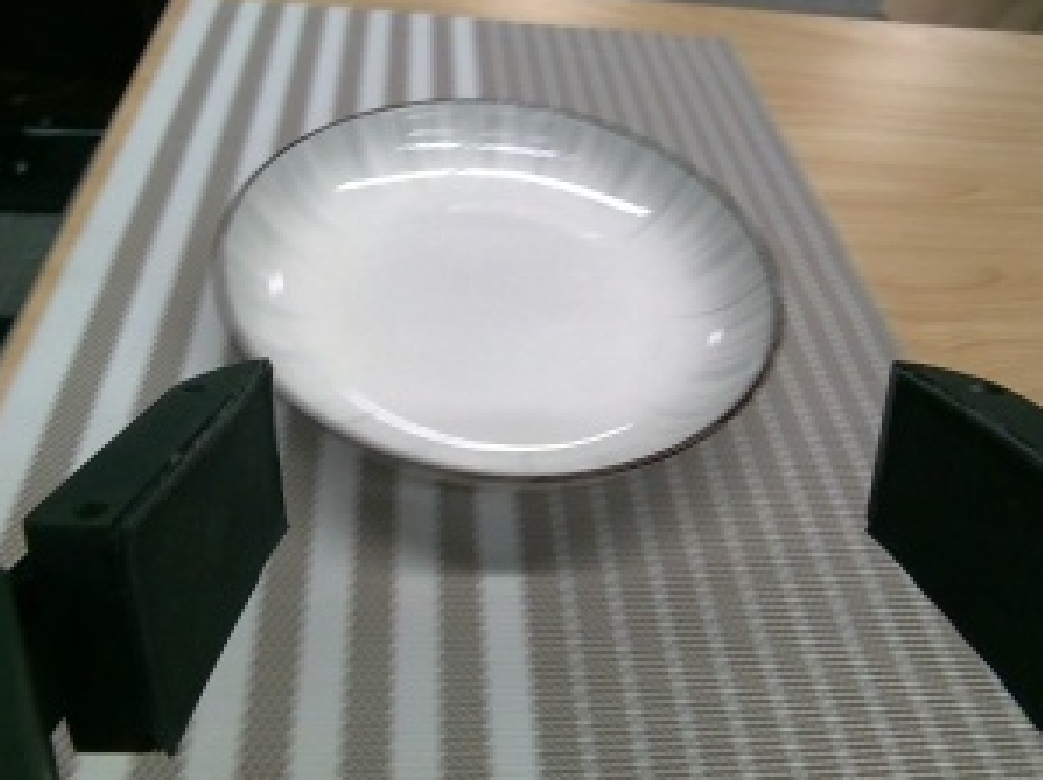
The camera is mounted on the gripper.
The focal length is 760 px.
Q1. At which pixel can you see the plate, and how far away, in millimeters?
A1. x=498, y=285, 273 mm

